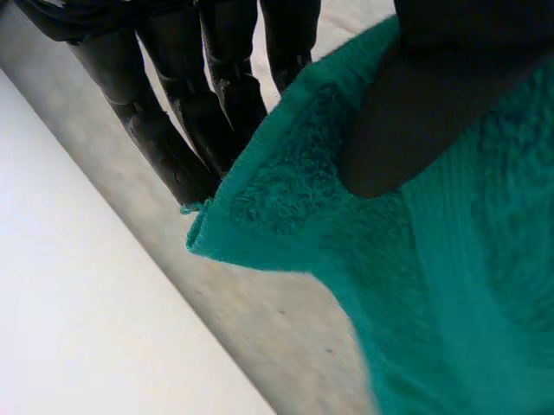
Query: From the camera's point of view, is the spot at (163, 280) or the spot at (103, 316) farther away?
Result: spot at (163, 280)
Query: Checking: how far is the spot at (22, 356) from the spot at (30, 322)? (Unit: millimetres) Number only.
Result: 51
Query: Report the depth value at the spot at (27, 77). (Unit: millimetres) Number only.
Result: 1018
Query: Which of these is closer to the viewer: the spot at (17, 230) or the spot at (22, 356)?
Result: spot at (22, 356)
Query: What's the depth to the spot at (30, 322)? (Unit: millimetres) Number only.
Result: 471
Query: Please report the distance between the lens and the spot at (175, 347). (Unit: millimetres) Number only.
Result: 539
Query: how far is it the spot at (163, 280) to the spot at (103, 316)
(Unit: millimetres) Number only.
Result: 131
